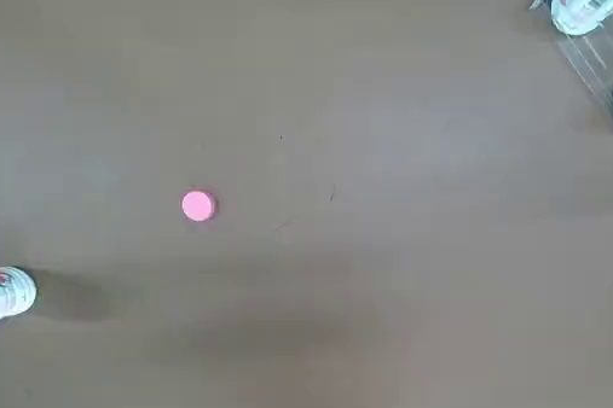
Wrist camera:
1. If a scanner swept across the photo starting from its right edge, which would it reach first, the pink cap at (197, 204) or the bottle at (9, 292)?
Options: the pink cap | the bottle
the pink cap
2. Suppose the pink cap at (197, 204) was accidentally set down in the bottle at (9, 292)'s spot. To return it, should it go right or left in this view?
Options: left | right
right
3. With y pointing up, when moving the mouse from the pink cap at (197, 204) to the bottle at (9, 292), is the vertical offset negative or positive?
Options: negative | positive
negative
